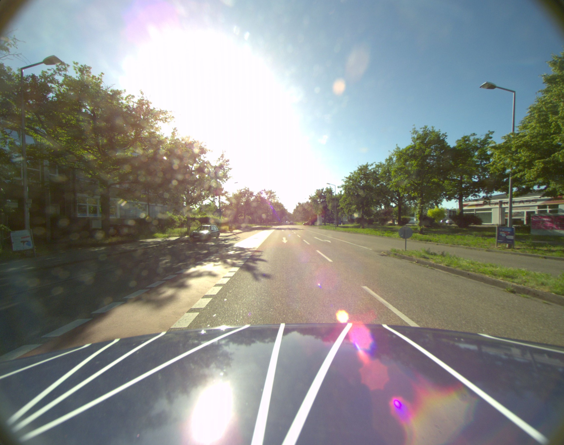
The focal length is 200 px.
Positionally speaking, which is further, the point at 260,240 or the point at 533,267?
the point at 260,240

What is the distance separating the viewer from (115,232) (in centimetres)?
1971

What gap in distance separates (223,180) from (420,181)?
20.7 meters

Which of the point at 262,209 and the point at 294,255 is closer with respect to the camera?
the point at 294,255

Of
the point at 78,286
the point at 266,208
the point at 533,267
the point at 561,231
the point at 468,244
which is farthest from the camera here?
the point at 266,208

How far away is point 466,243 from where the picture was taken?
41.0 feet

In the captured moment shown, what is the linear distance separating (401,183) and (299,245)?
12.1 meters

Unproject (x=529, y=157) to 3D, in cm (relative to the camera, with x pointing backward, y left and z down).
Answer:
(-874, -1089, -296)

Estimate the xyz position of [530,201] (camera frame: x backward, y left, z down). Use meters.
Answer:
(-25.41, -31.76, -2.97)

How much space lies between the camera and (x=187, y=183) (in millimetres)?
14682

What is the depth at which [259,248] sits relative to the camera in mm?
12741

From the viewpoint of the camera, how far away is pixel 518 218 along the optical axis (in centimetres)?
2677

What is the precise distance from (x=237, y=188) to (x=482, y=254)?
57.9 m

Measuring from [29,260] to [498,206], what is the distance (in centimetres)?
4746

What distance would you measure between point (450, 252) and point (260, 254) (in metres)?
10.5

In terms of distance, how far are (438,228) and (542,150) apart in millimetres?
20652

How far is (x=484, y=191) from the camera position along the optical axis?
2113cm

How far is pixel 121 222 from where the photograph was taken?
24.7m

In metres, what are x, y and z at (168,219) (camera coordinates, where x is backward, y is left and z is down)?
(-24.80, 14.39, -0.61)

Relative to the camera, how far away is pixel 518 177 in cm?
997

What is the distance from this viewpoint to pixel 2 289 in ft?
17.9

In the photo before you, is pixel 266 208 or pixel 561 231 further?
pixel 266 208

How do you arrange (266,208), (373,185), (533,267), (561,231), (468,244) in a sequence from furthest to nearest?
(266,208) > (373,185) > (561,231) > (468,244) > (533,267)
